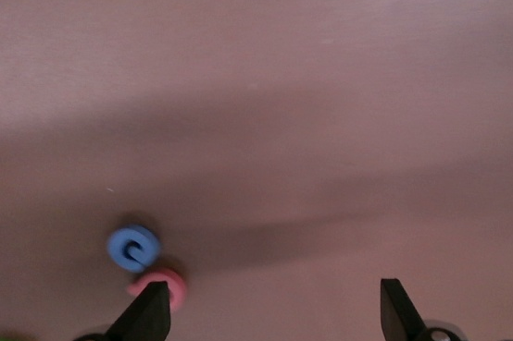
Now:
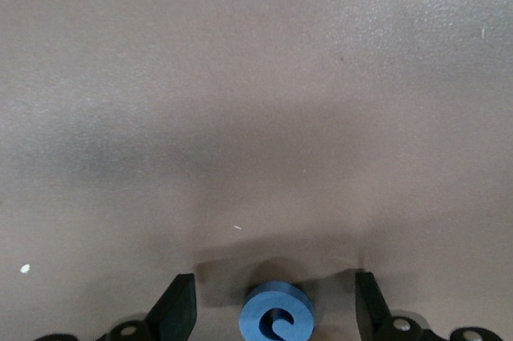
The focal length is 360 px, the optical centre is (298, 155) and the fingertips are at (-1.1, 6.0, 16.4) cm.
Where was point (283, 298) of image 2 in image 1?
[136, 234]
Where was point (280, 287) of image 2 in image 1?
[135, 228]
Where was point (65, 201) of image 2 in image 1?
out of view
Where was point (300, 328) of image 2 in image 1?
[146, 254]
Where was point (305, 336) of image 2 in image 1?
[149, 259]
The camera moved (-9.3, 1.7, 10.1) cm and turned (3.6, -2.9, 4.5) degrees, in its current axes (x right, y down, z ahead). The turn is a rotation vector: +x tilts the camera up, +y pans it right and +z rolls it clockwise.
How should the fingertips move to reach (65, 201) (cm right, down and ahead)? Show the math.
In image 1: out of view, so can't triangulate
Depth ≈ 15.2 cm
Right of the camera ≈ -10.0 cm
Down from the camera ≈ 2.0 cm
Offset = (right, down, depth) − fingertips = (-10.0, 2.0, 15.2) − (-1.1, 6.0, 16.4) = (-8.9, -4.0, -1.2) cm
Between the fingers? no
